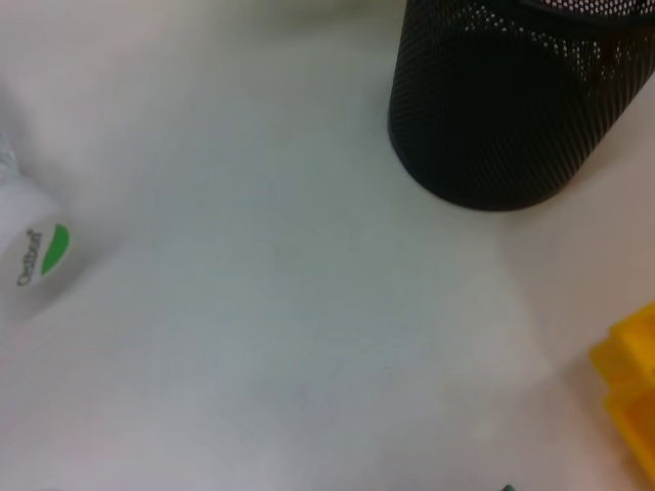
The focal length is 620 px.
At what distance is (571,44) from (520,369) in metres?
0.112

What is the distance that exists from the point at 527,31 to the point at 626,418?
0.354 ft

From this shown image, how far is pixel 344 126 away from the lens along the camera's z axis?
0.249 metres

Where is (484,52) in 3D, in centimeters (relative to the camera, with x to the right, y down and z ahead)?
(3.9, -5.1, 16.4)

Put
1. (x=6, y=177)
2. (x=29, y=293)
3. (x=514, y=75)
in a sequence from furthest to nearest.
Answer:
(x=29, y=293) > (x=6, y=177) > (x=514, y=75)

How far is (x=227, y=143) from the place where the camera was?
246mm

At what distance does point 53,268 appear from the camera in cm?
20.6

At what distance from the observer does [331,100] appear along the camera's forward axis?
254mm

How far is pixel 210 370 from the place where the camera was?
213 mm

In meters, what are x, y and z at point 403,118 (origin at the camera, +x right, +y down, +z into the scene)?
(0.025, -0.046, 0.223)

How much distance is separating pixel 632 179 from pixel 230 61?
0.168 meters

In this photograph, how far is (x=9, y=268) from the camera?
0.622 feet

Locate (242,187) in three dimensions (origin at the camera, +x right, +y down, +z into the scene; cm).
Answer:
(-3.6, -2.3, 23.9)

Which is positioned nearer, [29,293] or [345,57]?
[29,293]

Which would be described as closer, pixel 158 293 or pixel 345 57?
pixel 158 293

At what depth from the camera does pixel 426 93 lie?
0.198 m

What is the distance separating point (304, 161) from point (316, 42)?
57 mm

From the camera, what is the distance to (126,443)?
0.671ft

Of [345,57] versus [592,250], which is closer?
[592,250]

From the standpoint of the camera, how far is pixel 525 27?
0.487 feet

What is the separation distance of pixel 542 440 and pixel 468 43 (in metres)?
0.129

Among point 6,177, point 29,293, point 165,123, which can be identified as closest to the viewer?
point 6,177
